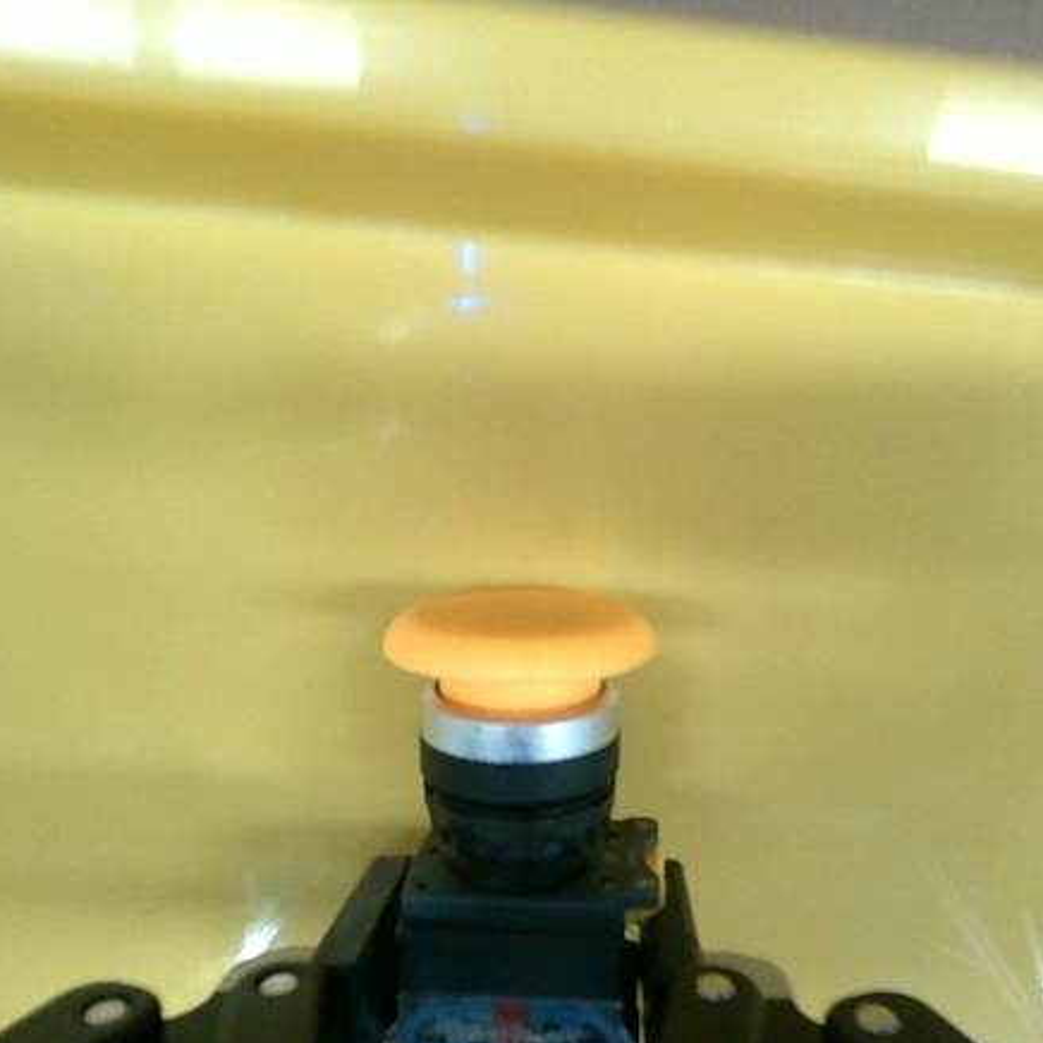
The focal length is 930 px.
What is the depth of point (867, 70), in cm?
13.4
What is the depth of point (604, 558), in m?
0.16
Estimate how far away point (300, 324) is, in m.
0.14
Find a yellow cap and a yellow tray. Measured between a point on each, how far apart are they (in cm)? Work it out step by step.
Yellow cap: at (508, 651), depth ≈ 13.1 cm
Yellow tray: at (254, 324), depth ≈ 13.9 cm
Offset across the image ≈ 6.2 cm
Depth offset = 13.9 − 13.1 = 0.8 cm
Distance = √(offset across the image² + depth offset²) = √(6.2² + 0.8²) = 6.3 cm
